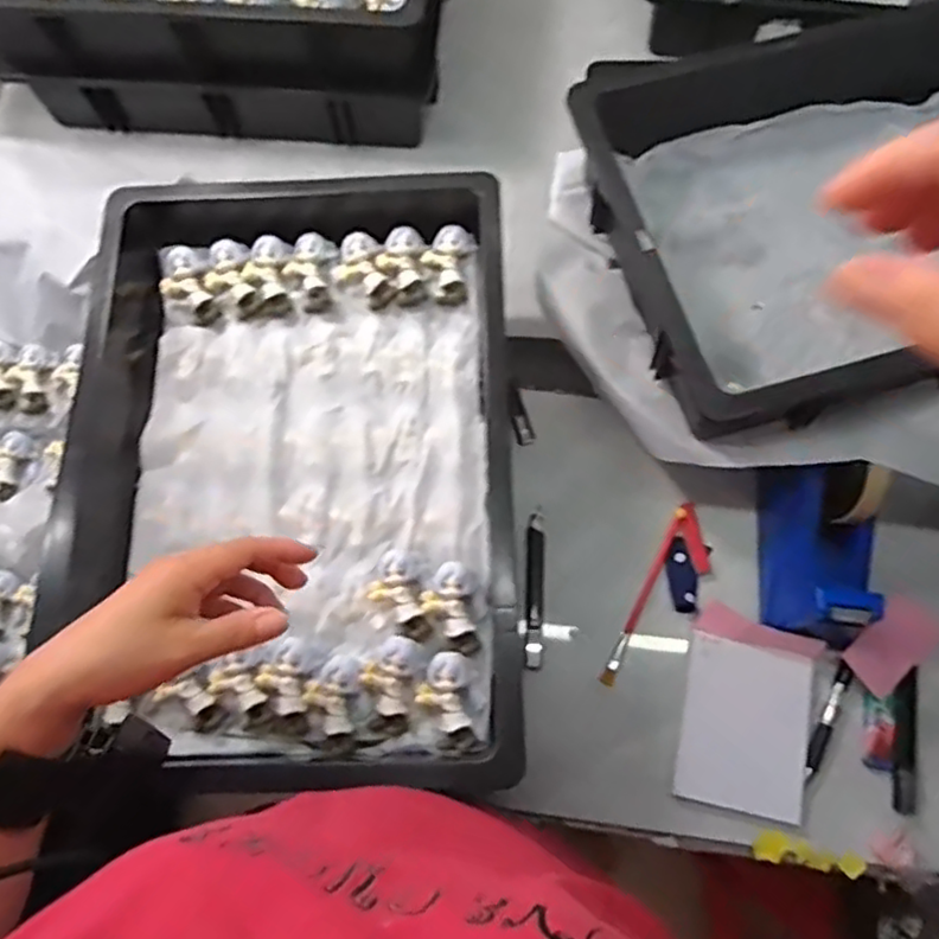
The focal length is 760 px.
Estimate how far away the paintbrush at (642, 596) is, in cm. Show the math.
Edges: (685, 509), (604, 685)
Actual size parallel to the image plane ~ 16.5 cm
Size in pixels = sqrt((685 - 604)**2 + (685 - 509)**2) = 194 px
Distance from the camera = focal length * actual size / size in pixels = 760 * 16.5 / 194 = 64.6 cm
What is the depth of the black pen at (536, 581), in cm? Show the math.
Edges: (535, 512), (534, 670)
Actual size parallel to the image plane ~ 13.8 cm
Size in pixels = sqrt((535 - 534)**2 + (670 - 512)**2) = 158 px
Distance from the camera = focal length * actual size / size in pixels = 760 * 13.8 / 158 = 66.4 cm
